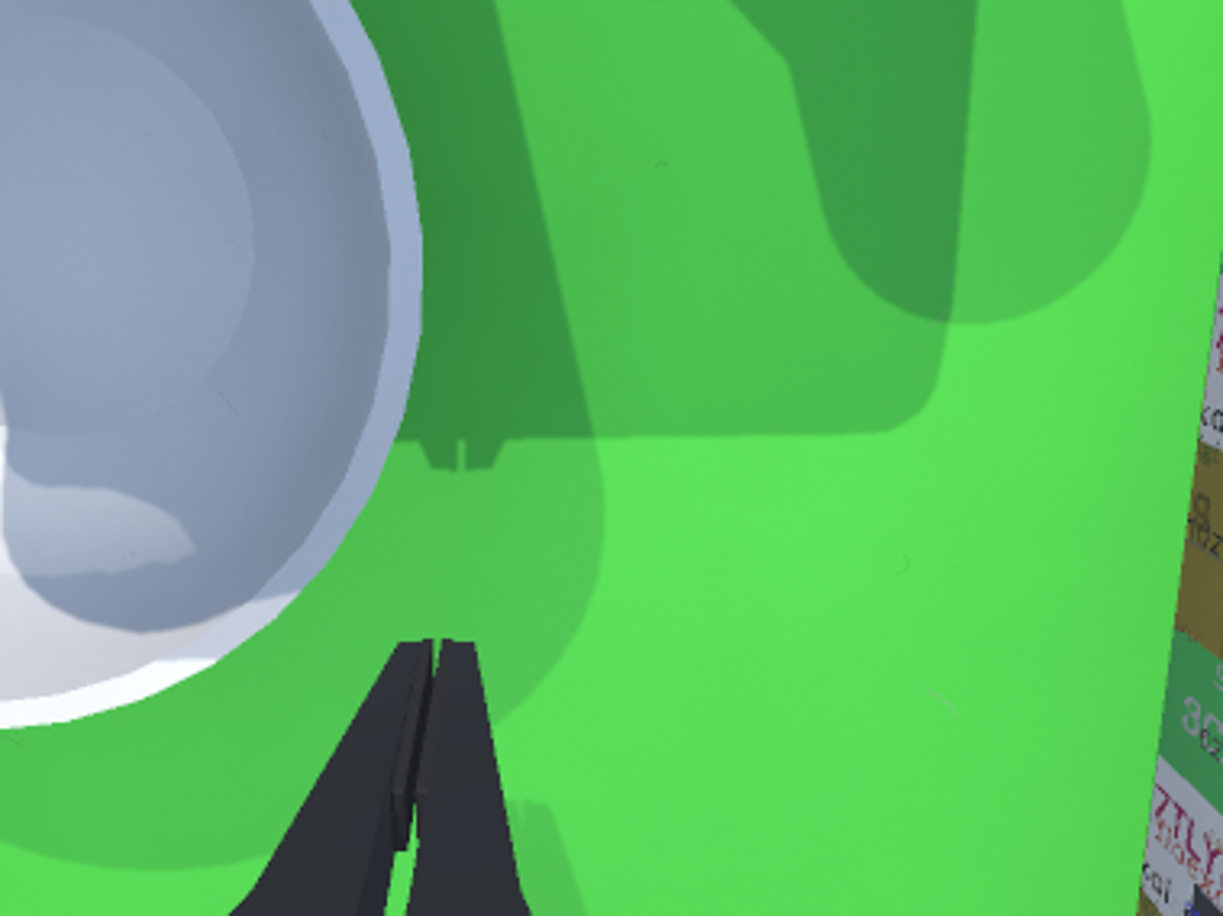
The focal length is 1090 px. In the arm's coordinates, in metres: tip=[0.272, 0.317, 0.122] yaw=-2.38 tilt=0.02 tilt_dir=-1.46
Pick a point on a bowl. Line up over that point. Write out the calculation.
Bowl: pixel (17, 243)
Where the gripper would land: (457, 540)
Gap right in the picture ~ -0.051 m
Gap up in the picture ~ 0.039 m
Picture right, in the arm's axes = (cos(yaw), sin(yaw)) = (cos(-2.38), sin(-2.38)) = (-0.724, -0.690)
Picture up, in the arm's axes = (-sin(yaw), cos(yaw)) = (0.690, -0.724)
Move = gap right * picture right + gap up * picture up = -0.051 * (-0.724, -0.690) + 0.039 * (0.690, -0.724) = (0.064, 0.007) m
Goal = tip + move = (0.272, 0.317) + (0.064, 0.007) = (0.336, 0.324) m
Distance to move = sqrt(0.064**2 + 0.007**2) = 0.064 m
Already lined up (within 0.02 m)? 0.064 >= 0.02, so no
